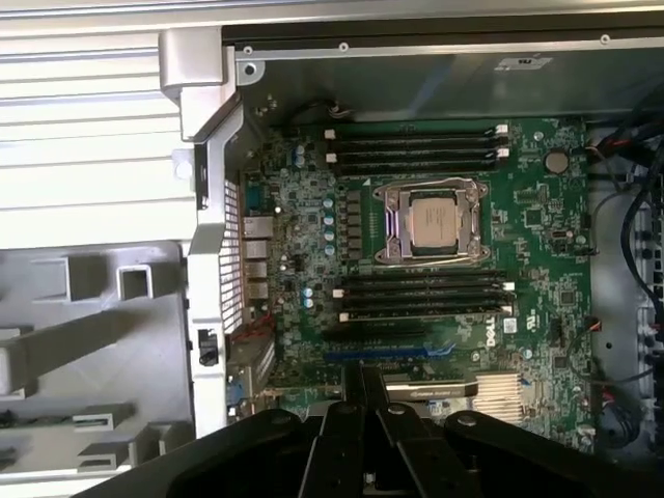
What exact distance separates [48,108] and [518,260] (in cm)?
45.9

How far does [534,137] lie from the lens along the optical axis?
1.176 feet

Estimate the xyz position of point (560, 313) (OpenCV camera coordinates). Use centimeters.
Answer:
(20.5, 5.4, 36.2)

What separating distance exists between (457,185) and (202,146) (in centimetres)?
22.4

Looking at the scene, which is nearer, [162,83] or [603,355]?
[162,83]

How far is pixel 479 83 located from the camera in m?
0.278

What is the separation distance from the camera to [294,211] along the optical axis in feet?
1.189

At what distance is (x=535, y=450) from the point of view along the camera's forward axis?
0.088 meters

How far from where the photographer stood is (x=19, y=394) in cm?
37.1

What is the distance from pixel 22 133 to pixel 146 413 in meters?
0.291

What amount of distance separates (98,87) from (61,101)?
0.122 ft

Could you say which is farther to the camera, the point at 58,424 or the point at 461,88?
the point at 58,424

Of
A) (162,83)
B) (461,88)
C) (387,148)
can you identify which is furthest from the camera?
(387,148)

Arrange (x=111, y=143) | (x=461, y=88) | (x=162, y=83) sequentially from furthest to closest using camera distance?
1. (x=111, y=143)
2. (x=461, y=88)
3. (x=162, y=83)

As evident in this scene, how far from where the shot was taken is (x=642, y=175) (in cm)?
35.3

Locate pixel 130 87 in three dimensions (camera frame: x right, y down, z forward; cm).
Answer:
(-19.0, -15.7, 38.2)

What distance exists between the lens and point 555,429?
36.4 cm

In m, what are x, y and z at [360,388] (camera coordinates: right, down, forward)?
(0.009, 0.042, 0.127)

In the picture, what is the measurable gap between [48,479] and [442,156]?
0.477 meters

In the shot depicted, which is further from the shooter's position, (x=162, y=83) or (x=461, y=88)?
(x=461, y=88)

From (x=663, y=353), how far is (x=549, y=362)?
93mm

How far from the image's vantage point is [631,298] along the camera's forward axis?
361 millimetres

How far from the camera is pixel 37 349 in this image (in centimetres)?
26.7
